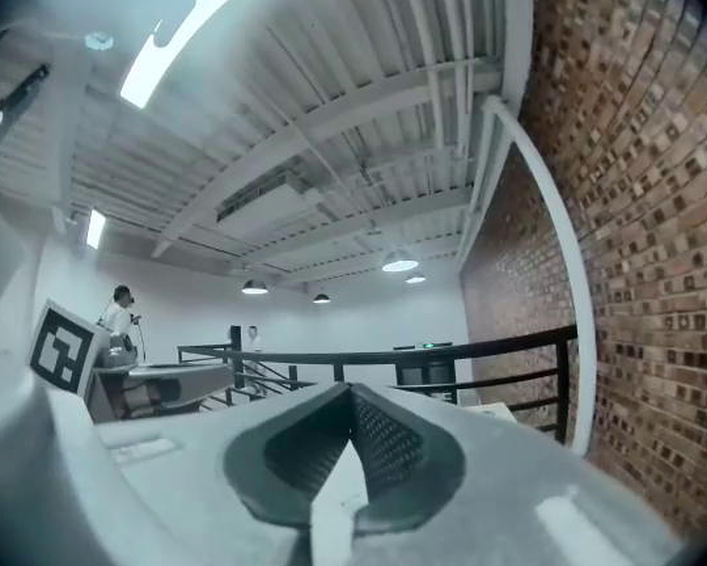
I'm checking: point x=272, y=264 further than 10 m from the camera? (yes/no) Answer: no
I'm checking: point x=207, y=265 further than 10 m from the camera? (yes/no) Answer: no
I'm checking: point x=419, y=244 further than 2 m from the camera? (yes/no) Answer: yes
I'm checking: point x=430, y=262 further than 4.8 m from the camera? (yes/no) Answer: yes
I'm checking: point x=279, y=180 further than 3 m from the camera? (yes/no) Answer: no
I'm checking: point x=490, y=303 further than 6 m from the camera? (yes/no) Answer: no
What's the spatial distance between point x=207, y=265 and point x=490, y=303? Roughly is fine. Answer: 6.0 m
